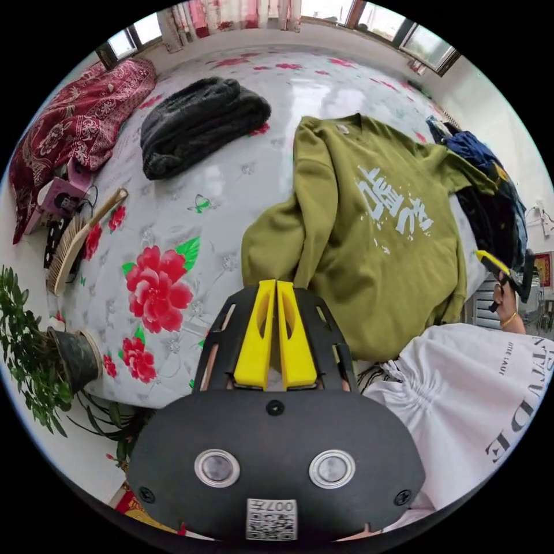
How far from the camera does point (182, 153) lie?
0.27m

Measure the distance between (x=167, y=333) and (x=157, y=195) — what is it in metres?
0.33

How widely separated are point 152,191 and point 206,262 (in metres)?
0.27

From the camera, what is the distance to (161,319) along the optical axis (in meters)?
0.29

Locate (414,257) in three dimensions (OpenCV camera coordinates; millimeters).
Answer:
(333, -60, 317)

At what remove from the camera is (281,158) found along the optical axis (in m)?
0.32

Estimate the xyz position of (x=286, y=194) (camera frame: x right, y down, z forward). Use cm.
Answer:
(1.5, -18.6, 31.8)

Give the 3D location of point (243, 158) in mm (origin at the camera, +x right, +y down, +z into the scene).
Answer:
(-86, -297, 318)

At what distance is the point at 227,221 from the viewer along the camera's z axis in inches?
12.18

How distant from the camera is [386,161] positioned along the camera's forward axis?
325mm

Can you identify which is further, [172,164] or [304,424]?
[172,164]

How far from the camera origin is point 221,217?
30.9 cm

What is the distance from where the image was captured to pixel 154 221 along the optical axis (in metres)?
0.30

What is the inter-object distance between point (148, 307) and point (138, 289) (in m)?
0.05

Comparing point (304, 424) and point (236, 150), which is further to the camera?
point (236, 150)

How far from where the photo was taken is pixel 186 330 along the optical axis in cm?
29.7

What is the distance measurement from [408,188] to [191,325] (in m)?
0.65

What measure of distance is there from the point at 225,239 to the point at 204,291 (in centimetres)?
11.2

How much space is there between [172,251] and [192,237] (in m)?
0.06

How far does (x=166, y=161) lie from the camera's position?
0.25 metres
